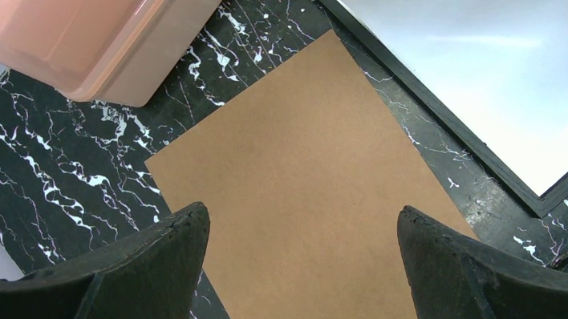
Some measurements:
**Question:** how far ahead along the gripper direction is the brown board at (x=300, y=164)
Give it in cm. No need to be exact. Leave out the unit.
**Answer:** 19

